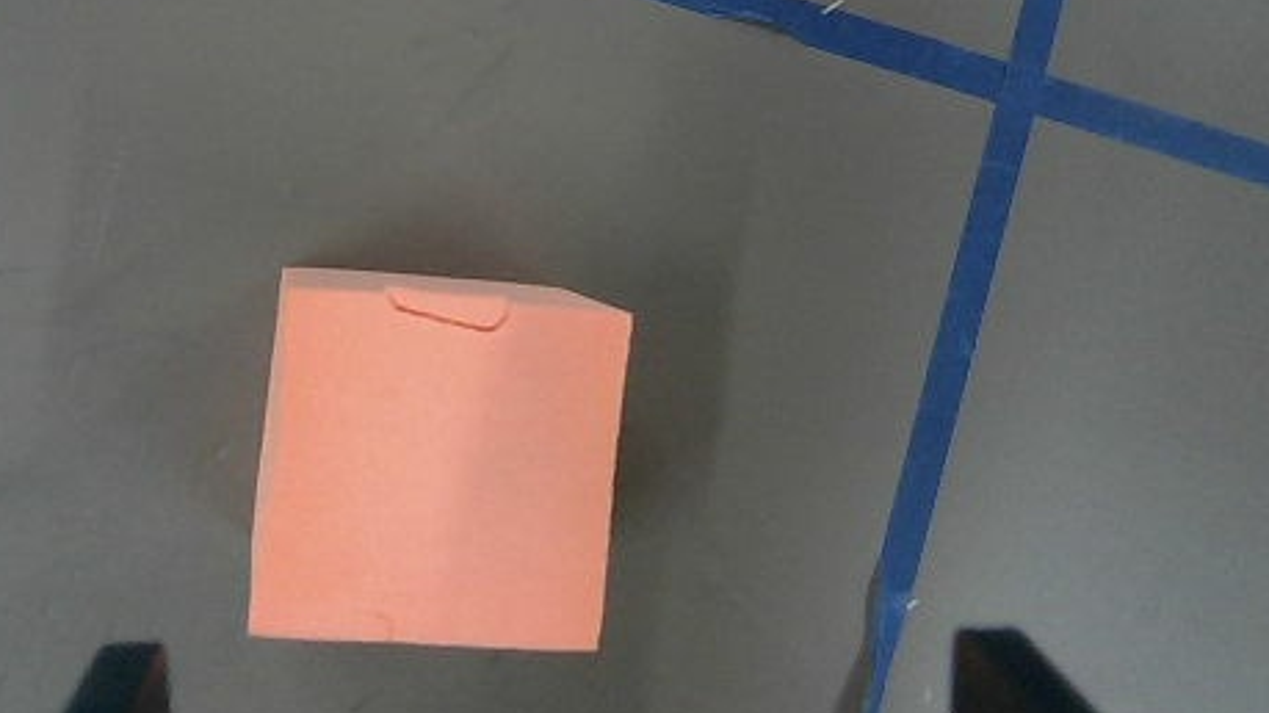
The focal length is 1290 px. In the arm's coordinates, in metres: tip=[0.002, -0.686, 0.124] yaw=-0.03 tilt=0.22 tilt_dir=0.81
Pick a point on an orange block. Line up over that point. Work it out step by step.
Orange block: pixel (440, 407)
Going straight down, the gripper lands at: (472, 549)
Gap right in the picture ≈ -0.005 m
Gap up in the picture ≈ 0.025 m
Picture right, in the arm's axes = (cos(yaw), sin(yaw)) = (cos(-0.03), sin(-0.03)) = (1.000, -0.030)
Picture up, in the arm's axes = (-sin(yaw), cos(yaw)) = (0.030, 1.000)
Move = gap right × picture right + gap up × picture up = -0.005 × (1.000, -0.030) + 0.025 × (0.030, 1.000) = (-0.004, 0.025) m
Goal = tip + move = (0.002, -0.686) + (-0.004, 0.025) = (-0.002, -0.661) m
Distance to move = √((-0.004)² + 0.025²) = 0.025 m
Lined up to begin with (within 0.02 m)? 0.025 ≥ 0.02, so no
